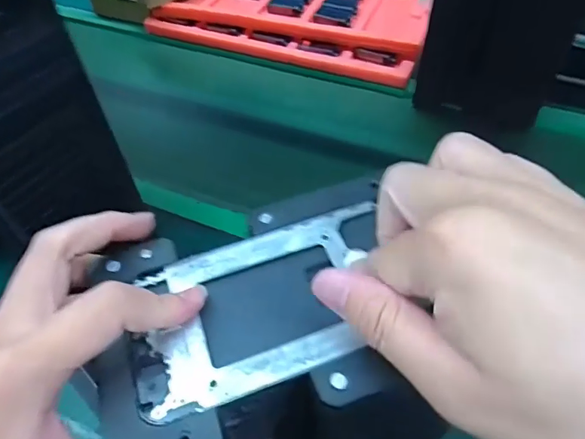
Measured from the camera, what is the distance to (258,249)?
234 millimetres

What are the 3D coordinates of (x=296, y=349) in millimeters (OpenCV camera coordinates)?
(2, 57, 199)

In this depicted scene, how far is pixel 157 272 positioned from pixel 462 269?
0.497ft

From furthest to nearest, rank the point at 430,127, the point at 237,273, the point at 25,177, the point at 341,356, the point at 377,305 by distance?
the point at 430,127, the point at 25,177, the point at 237,273, the point at 341,356, the point at 377,305

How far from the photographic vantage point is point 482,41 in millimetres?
684

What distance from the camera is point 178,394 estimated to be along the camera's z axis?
0.19 meters

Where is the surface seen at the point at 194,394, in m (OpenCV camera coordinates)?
(-0.040, 0.072, 0.188)

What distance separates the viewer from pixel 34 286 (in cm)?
19.3

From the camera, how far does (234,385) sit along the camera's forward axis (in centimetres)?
19.0

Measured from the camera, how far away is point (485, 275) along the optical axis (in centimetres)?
12.8

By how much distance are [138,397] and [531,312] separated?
150mm

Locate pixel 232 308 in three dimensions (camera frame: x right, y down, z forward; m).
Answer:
(-0.029, 0.042, 0.216)

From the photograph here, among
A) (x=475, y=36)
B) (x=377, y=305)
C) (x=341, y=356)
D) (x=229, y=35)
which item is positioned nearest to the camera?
(x=377, y=305)

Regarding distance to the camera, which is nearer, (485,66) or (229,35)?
(485,66)

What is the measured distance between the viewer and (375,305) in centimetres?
16.1

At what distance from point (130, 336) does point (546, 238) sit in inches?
6.67

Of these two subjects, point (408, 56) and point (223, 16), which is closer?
point (408, 56)

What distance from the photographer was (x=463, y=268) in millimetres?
131

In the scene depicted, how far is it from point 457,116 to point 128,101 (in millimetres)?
659

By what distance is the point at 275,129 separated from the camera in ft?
3.07

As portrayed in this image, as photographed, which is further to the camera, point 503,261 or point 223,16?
point 223,16

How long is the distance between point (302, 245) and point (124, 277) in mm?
90
